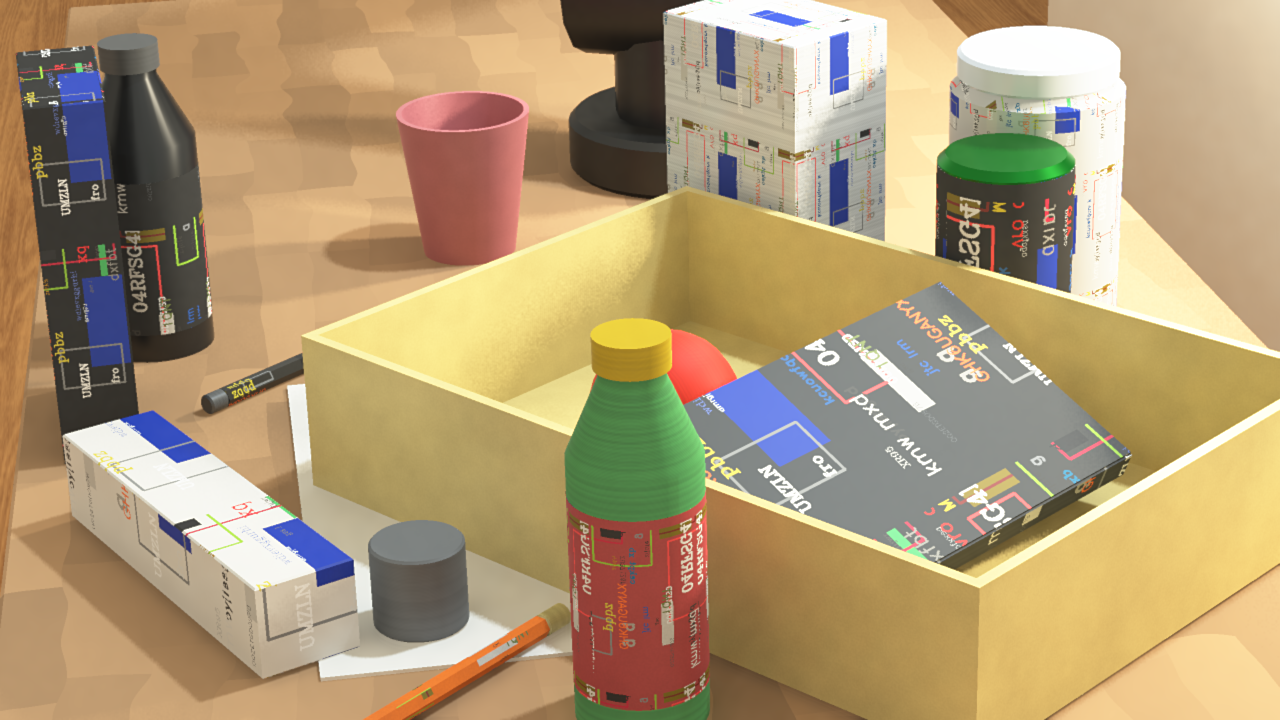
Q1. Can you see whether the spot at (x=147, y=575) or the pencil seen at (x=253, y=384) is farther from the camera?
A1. The pencil seen at (x=253, y=384)

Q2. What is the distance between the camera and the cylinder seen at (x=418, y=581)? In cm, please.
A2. 112.6 cm

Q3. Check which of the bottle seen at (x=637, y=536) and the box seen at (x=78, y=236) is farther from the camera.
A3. The box

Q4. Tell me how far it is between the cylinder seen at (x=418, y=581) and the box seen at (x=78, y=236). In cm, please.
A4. 26.6 cm

